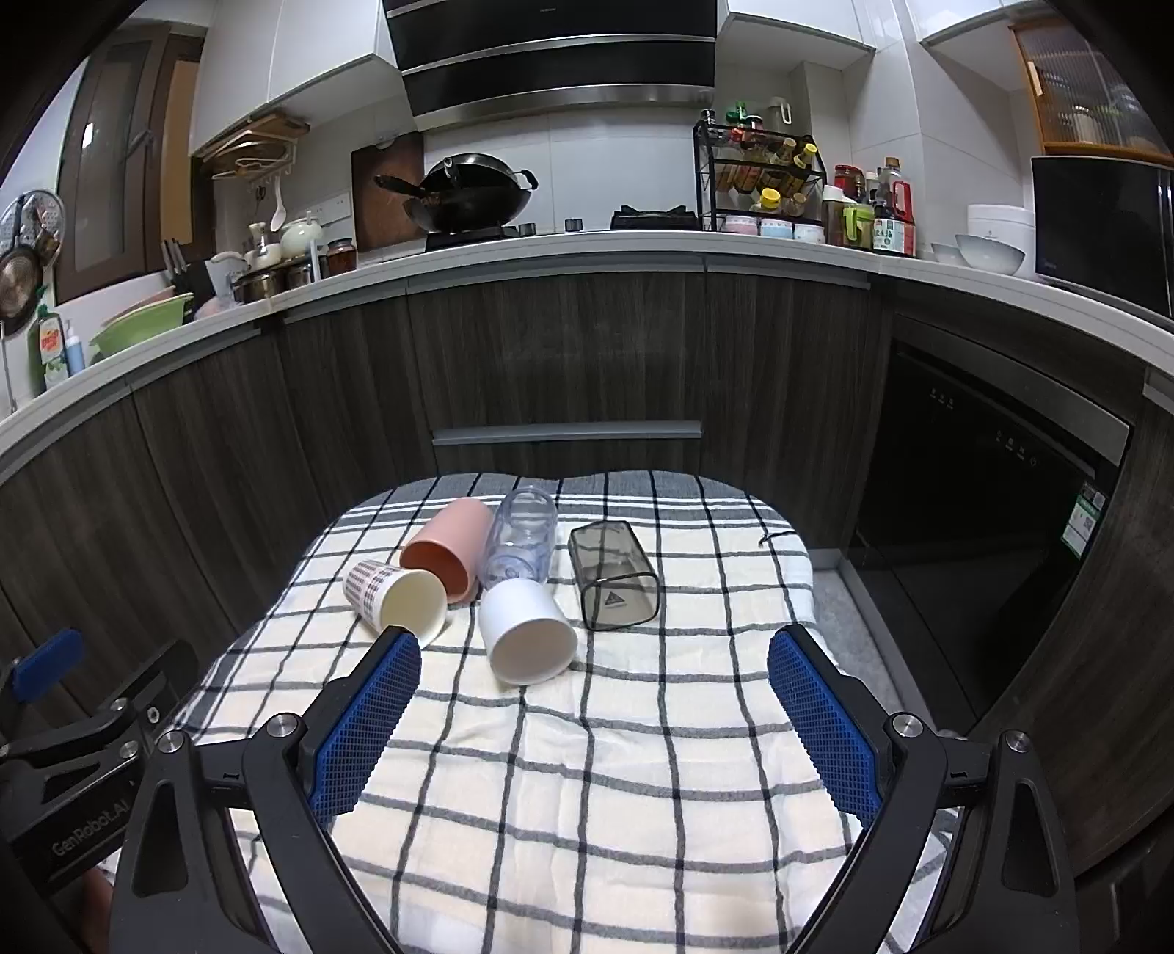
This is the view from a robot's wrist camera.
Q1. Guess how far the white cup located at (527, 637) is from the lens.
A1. 30.9 cm.

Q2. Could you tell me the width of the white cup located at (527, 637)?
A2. 6.1 cm.

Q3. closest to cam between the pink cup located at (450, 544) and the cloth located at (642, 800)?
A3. The cloth.

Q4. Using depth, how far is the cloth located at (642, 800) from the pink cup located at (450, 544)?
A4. 26.2 cm.

